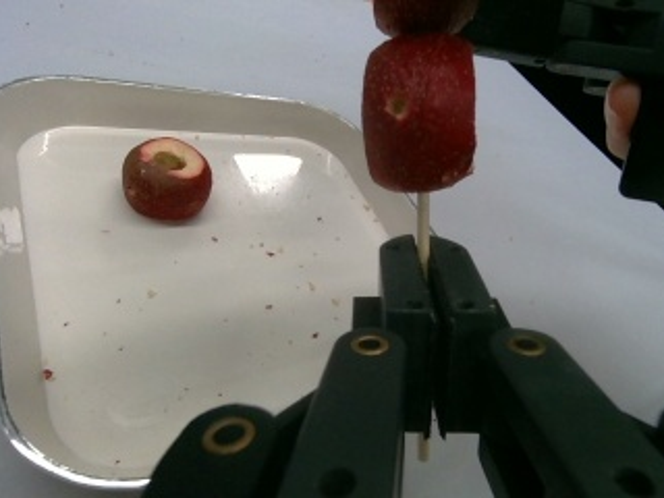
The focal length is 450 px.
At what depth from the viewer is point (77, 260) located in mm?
143

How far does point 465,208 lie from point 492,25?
16.1cm

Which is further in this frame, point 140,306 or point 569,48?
point 140,306

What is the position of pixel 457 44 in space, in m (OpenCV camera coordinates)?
(0.021, -0.034, 0.073)

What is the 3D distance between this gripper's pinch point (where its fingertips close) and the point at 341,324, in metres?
0.057

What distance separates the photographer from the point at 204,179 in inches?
6.38

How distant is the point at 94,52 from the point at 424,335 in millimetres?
221

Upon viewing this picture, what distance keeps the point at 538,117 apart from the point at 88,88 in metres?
0.402

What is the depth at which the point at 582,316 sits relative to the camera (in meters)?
0.229

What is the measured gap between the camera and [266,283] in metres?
0.162

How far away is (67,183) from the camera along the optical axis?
0.161m

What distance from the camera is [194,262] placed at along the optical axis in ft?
0.515

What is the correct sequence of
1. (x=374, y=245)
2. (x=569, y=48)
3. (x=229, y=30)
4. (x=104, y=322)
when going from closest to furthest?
(x=569, y=48) → (x=104, y=322) → (x=374, y=245) → (x=229, y=30)

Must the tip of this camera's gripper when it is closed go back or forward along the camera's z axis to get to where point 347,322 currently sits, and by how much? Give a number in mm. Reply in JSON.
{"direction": "forward", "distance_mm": 52}

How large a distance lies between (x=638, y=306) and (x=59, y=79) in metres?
0.315

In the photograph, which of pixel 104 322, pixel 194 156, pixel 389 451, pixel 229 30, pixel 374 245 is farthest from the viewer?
pixel 229 30

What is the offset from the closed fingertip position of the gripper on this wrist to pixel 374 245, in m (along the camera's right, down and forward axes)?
(-0.001, -0.008, 0.088)

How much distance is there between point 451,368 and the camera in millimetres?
71

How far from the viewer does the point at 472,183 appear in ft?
0.921

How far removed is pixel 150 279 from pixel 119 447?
0.170 feet

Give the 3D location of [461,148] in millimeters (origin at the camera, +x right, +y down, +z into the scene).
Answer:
(22, -17, 73)

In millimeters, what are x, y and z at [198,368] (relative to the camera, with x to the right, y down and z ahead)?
(-38, 34, 133)

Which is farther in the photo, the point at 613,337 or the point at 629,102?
the point at 613,337

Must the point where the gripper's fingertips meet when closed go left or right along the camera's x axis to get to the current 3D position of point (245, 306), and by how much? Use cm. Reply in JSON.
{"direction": "left", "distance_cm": 4.9}

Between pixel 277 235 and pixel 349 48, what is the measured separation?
23.6 cm

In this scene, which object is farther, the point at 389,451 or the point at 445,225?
the point at 445,225

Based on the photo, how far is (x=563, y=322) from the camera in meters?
0.218
